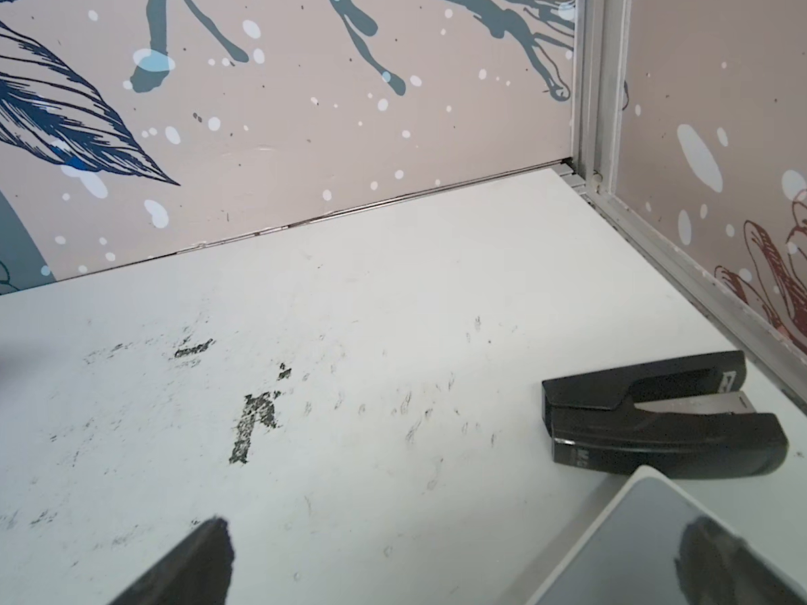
[INFO] sideways move to the stapler at pixel column 701, row 434: Right: 10.6 cm
